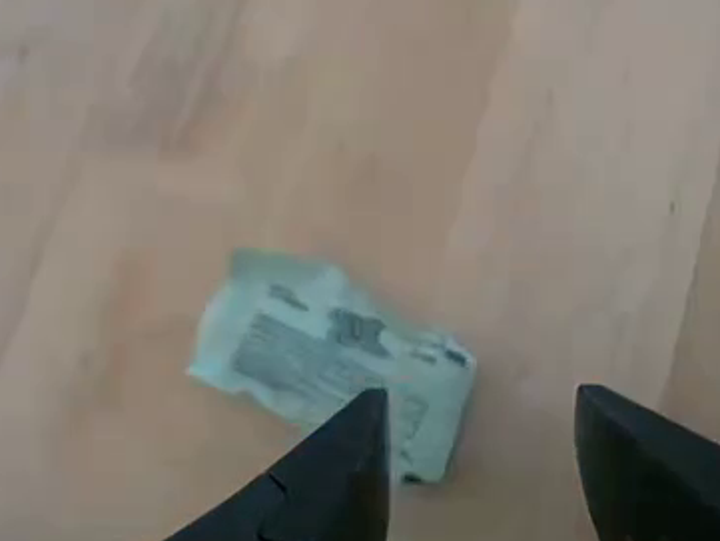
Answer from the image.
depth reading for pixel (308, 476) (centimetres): 7.3
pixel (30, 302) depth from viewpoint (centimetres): 15.5
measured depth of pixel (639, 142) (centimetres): 12.1
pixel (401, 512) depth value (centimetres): 11.6
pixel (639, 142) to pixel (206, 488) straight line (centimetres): 10.8
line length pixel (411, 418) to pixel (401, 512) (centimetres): 1.7
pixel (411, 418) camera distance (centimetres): 11.8
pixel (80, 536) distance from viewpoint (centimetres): 13.5
